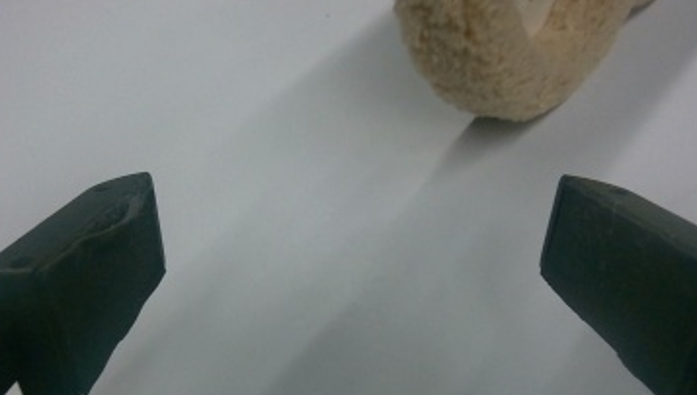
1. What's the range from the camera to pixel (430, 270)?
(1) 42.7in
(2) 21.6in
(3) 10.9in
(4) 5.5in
(4)
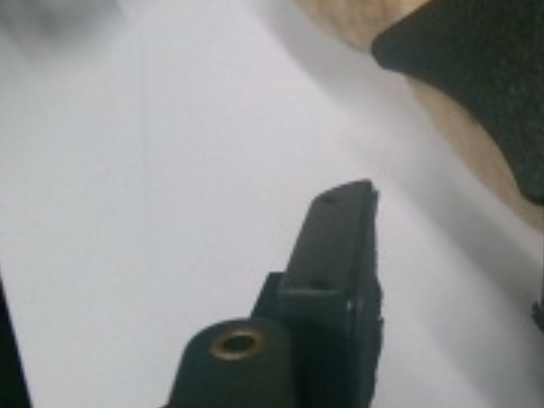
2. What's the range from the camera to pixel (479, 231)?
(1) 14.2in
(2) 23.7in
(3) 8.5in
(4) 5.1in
(4)
